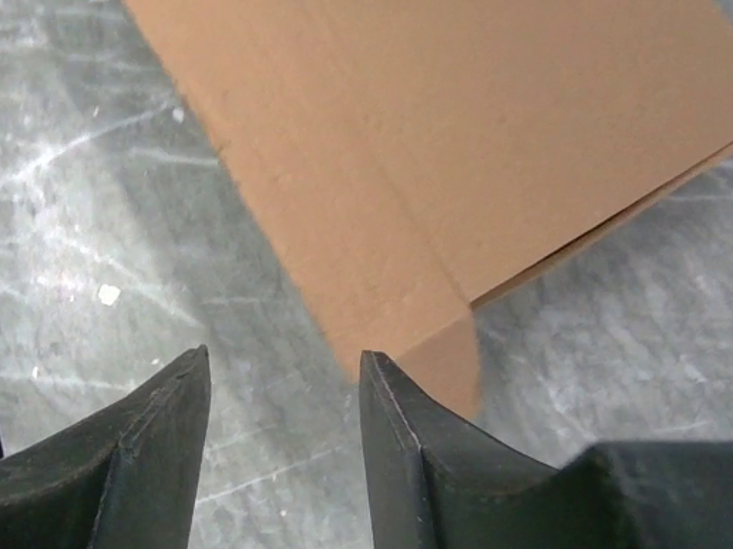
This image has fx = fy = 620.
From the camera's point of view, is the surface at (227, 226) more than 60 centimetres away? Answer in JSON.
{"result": false}
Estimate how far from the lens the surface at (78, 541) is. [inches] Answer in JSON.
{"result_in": 2.3}
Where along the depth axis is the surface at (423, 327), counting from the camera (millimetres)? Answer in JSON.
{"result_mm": 259}
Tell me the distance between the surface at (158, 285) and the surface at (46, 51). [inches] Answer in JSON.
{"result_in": 6.0}
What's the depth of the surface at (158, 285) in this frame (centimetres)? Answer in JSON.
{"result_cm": 32.0}
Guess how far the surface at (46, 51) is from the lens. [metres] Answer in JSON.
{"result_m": 0.338}
